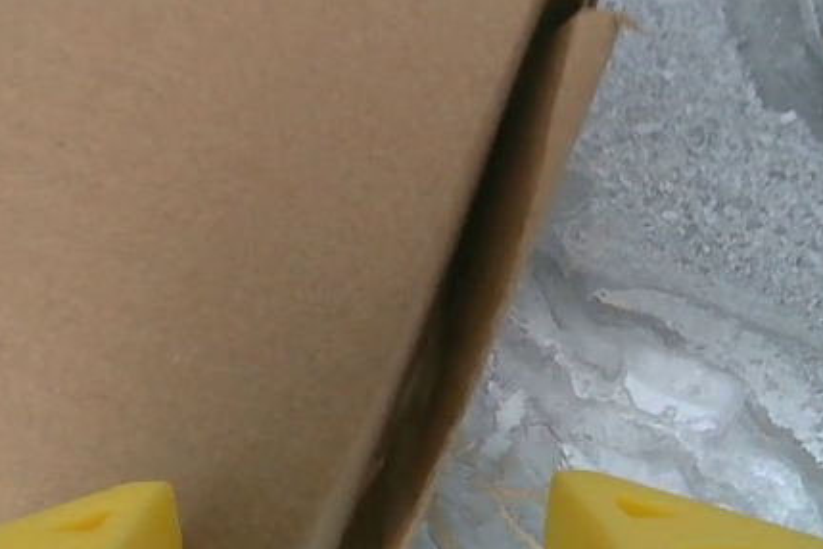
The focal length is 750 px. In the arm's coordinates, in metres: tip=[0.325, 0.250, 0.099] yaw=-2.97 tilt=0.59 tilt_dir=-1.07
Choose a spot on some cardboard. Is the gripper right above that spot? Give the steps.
Cardboard: pixel (152, 144)
Where the gripper would land: (437, 415)
Offset right in the picture ≈ -0.037 m
Offset up in the picture ≈ 0.052 m
Picture right, in the arm's axes = (cos(yaw), sin(yaw)) = (cos(-2.97), sin(-2.97)) = (-0.985, -0.171)
Picture up, in the arm's axes = (-sin(yaw), cos(yaw)) = (0.171, -0.985)
Move = offset right × picture right + offset up × picture up = -0.037 × (-0.985, -0.171) + 0.052 × (0.171, -0.985) = (0.045, -0.045) m
Goal = tip + move = (0.325, 0.250) + (0.045, -0.045) = (0.370, 0.205) m
Distance to move = √(0.045² + (-0.045)²) = 0.064 m
Lined up (within 0.02 m)? 0.064 ≥ 0.02, so no
